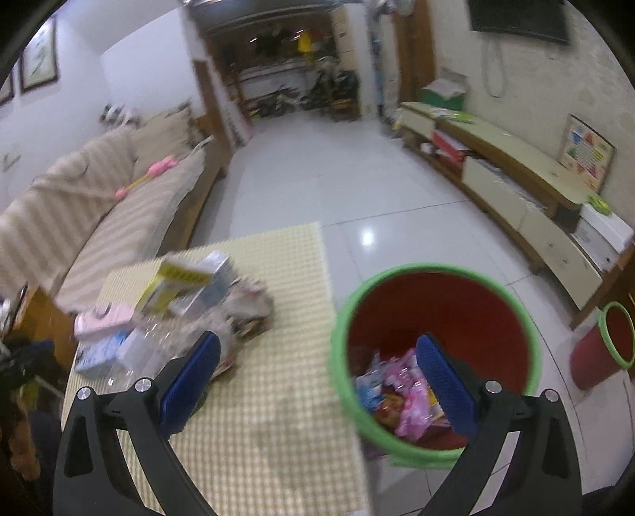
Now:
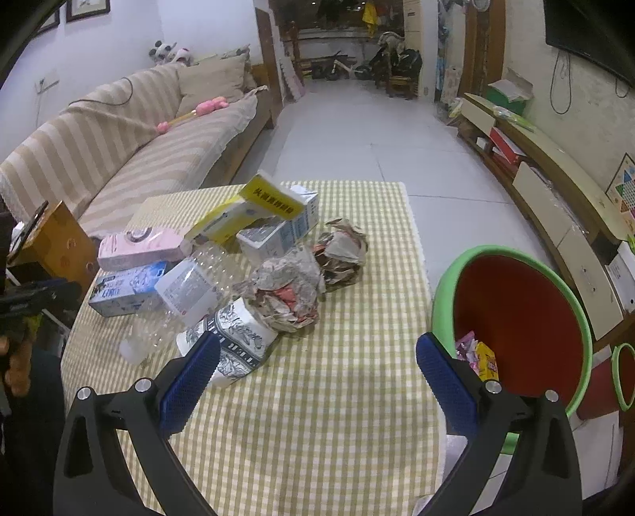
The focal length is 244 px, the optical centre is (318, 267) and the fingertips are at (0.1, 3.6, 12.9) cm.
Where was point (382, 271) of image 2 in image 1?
[293, 314]
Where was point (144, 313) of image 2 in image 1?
[114, 374]
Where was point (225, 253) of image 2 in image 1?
[163, 320]
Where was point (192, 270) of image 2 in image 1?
[140, 338]
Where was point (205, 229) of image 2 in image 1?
[147, 301]
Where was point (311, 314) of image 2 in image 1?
[226, 363]
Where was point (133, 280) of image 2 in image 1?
[104, 349]
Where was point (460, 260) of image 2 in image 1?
[357, 292]
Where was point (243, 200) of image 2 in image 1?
[163, 278]
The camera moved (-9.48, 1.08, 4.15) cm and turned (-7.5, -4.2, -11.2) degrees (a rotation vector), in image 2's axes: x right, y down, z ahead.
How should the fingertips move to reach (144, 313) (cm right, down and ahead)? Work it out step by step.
In image 1: (114, 374)
Lens distortion: too large to triangulate
Depth ≈ 21.0 cm
Right of the camera ≈ -18.7 cm
Down from the camera ≈ 5.0 cm
From the fingertips = (right, down, depth) - fingertips = (-18.7, 5.0, 21.0) - (0.1, 3.6, 12.9) = (-18.8, 1.4, 8.1) cm
Is that point where the fingertips would close? no
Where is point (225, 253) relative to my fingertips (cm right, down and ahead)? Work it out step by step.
In image 1: (163, 320)
Lens distortion: too large to triangulate
Depth ≈ 25.8 cm
Right of the camera ≈ -10.4 cm
Down from the camera ≈ -1.5 cm
From the fingertips = (right, down, depth) - fingertips = (-10.4, -1.5, 25.8) - (0.1, 3.6, 12.9) = (-10.5, -5.1, 12.9) cm
Is that point where the fingertips would close? no
